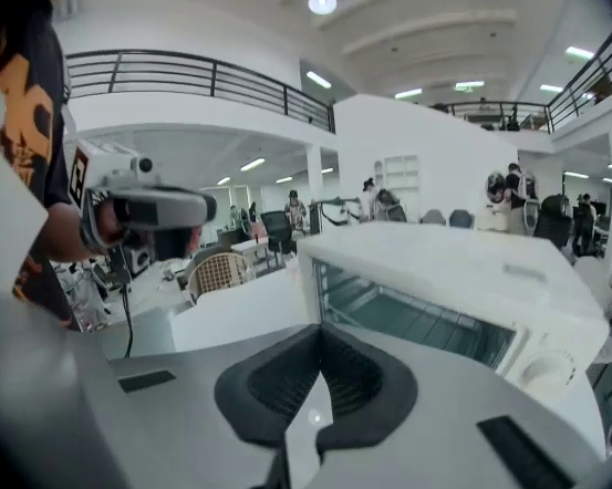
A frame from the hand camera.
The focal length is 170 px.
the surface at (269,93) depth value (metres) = 2.7
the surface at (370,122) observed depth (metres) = 3.1
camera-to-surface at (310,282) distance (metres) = 0.4
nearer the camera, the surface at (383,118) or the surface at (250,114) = surface at (250,114)
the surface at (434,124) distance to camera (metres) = 2.2
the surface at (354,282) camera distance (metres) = 0.4
